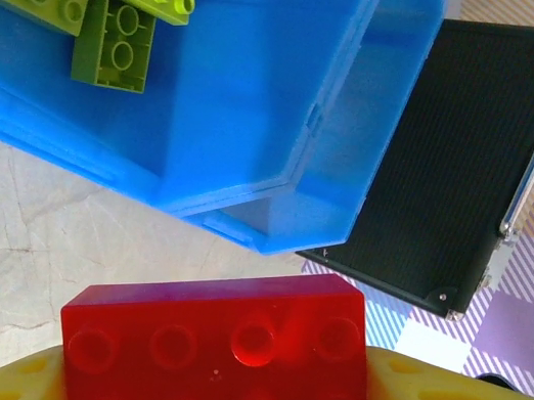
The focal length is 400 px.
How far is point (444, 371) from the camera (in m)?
0.076
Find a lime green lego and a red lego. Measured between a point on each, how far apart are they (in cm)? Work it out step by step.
Lime green lego: at (115, 40), depth ≈ 18.4 cm
Red lego: at (263, 356), depth ≈ 7.9 cm
Offset in the image plane ≈ 12.3 cm
Depth offset = 18.4 - 7.9 = 10.5 cm
Total distance = √(offset in the image plane² + depth offset²) = √(12.3² + 10.5²) = 16.2 cm
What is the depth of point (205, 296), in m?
0.082
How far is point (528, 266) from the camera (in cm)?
55.2
